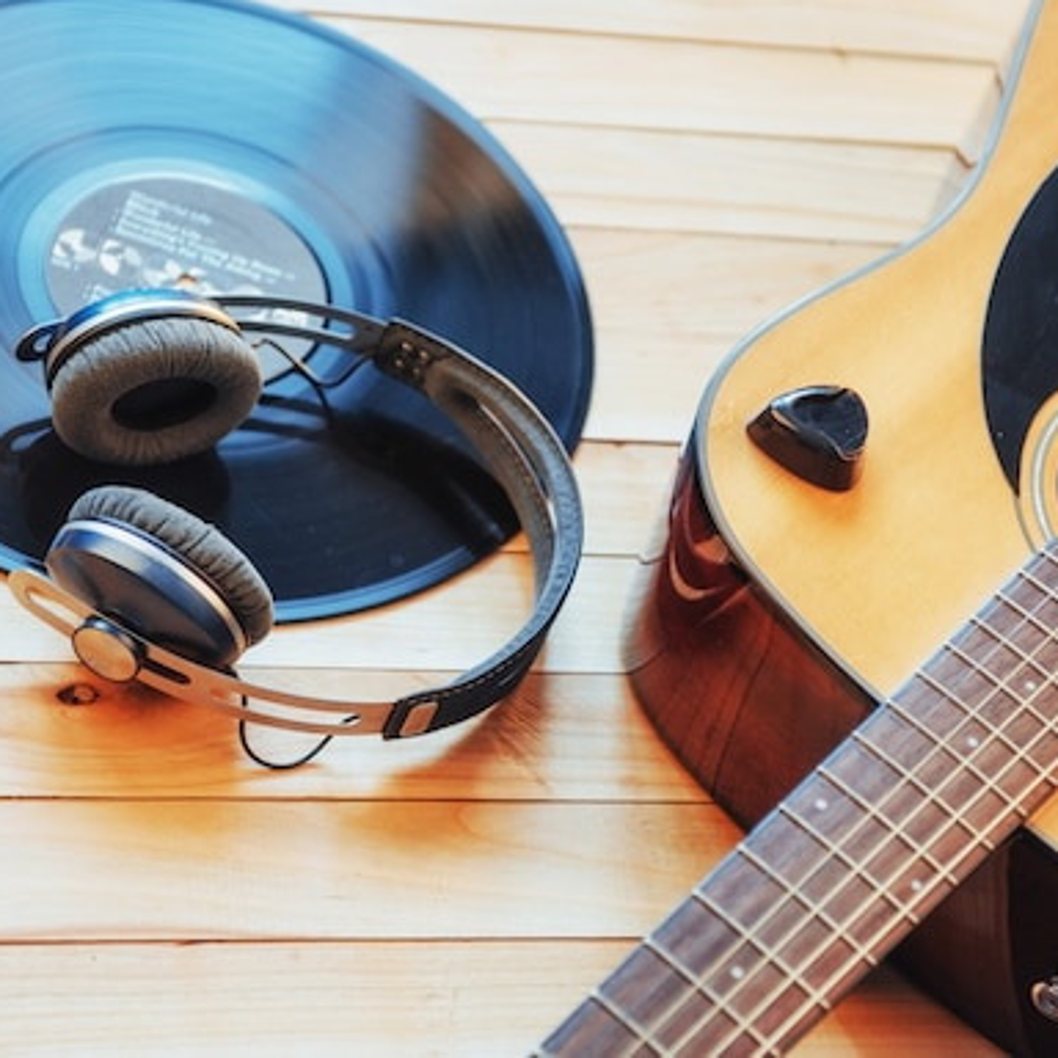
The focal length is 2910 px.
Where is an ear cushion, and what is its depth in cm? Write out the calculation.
Position in the image: (155, 389)
Endpoints: (53, 414), (257, 367)
Size in the image = sqrt((257 - 53)**2 + (414 - 367)**2) = 209 px
Physical size ~ 6.6 cm
Distance = focal length * physical size / size in the image = 2910 * 6.6 / 209 = 91.9 cm
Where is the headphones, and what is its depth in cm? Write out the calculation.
Position in the image: (191, 566)
Endpoints: (59, 433), (577, 560)
Size in the image = sqrt((577 - 59)**2 + (560 - 433)**2) = 533 px
Physical size ~ 16.5 cm
Distance = focal length * physical size / size in the image = 2910 * 16.5 / 533 = 90.1 cm
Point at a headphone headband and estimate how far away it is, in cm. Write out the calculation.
Position in the image: (461, 400)
Endpoints: (9, 577), (577, 505)
Size in the image = sqrt((577 - 9)**2 + (577 - 505)**2) = 573 px
Physical size ~ 18.6 cm
Distance = focal length * physical size / size in the image = 2910 * 18.6 / 573 = 94.5 cm
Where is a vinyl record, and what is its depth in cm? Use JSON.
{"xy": [141, 199], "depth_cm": 103.4}
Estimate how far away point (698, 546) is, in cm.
89.3
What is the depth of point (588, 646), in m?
0.99
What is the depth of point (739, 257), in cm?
110.3
